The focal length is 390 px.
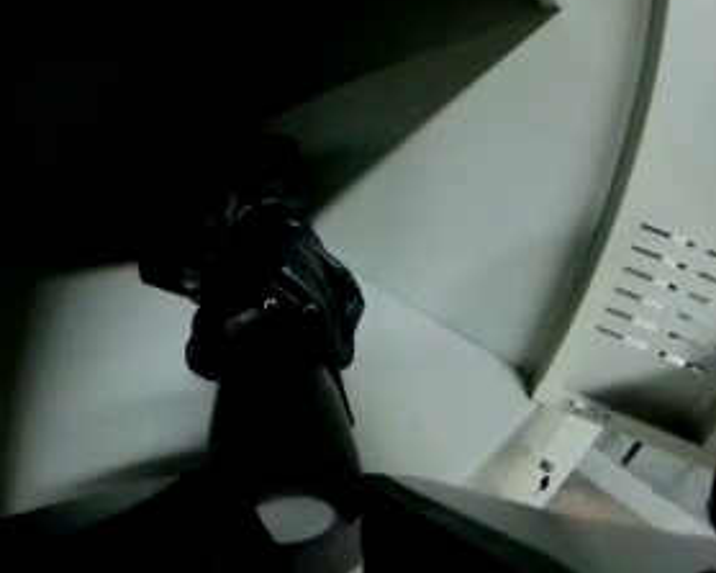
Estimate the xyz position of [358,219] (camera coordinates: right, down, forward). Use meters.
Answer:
(0.001, -0.051, 0.292)

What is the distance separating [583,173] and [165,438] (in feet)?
0.73

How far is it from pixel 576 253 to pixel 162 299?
0.759ft

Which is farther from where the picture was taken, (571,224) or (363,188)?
(363,188)

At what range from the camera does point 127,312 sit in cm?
19.4

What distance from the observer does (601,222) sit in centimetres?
17.6

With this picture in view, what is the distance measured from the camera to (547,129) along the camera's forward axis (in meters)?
0.19

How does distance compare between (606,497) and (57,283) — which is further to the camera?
(606,497)

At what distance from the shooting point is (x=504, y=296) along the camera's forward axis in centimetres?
22.3

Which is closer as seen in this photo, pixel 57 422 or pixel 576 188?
pixel 57 422

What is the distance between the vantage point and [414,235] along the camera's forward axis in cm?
26.0

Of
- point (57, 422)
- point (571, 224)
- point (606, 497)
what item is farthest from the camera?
point (606, 497)

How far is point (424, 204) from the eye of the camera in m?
0.25

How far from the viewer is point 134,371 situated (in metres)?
0.16

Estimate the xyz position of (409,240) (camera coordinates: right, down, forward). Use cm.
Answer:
(3.5, -3.1, 26.4)

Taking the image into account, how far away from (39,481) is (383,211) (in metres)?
0.25

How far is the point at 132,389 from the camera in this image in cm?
14.5

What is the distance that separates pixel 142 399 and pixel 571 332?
0.20m

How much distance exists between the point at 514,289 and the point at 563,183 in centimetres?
6.2

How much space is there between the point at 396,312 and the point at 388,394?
8.7 centimetres

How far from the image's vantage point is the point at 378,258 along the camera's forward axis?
0.29 m

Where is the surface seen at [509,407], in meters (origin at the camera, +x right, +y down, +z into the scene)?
(0.078, 0.061, 0.193)

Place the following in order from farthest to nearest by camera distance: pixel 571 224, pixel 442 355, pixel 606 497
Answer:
pixel 606 497, pixel 442 355, pixel 571 224
